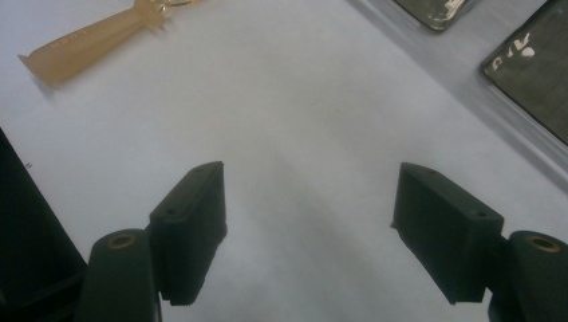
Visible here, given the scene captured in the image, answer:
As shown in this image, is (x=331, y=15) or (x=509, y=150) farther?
(x=331, y=15)

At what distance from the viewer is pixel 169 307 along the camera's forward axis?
13.2cm

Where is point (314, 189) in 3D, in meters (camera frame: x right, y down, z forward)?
(0.017, 0.016, 0.159)

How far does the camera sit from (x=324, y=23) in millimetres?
193

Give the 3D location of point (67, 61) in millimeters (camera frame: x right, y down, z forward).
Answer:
(-122, -56, 164)

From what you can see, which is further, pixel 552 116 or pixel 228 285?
pixel 552 116

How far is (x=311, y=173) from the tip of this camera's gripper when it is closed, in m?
0.05

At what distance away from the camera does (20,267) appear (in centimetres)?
14.4

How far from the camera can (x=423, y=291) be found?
0.15m

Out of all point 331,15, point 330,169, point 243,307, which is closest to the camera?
point 243,307

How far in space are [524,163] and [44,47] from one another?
280 millimetres

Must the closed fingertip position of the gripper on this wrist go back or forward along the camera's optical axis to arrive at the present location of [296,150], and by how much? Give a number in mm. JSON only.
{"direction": "forward", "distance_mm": 53}

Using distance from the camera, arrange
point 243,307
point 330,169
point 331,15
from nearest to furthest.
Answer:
point 243,307 < point 330,169 < point 331,15

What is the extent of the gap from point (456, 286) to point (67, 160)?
0.18 m

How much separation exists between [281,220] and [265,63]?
0.318ft

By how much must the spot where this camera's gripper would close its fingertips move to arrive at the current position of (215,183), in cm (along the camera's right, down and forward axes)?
(-3.0, 0.0, -2.4)

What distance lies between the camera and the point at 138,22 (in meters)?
0.18

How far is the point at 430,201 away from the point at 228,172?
10.7cm

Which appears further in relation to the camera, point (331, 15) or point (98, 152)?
point (331, 15)

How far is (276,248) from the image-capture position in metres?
0.15

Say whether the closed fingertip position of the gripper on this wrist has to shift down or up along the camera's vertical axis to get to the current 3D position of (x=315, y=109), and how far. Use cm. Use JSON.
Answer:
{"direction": "up", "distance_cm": 3.7}

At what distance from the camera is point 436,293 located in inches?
5.76

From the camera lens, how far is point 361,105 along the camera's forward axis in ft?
0.58

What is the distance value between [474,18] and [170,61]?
0.21m

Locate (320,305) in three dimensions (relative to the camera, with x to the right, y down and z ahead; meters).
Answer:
(0.018, 0.071, 0.142)

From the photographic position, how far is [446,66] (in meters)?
0.19

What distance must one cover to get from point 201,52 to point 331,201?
0.12 metres
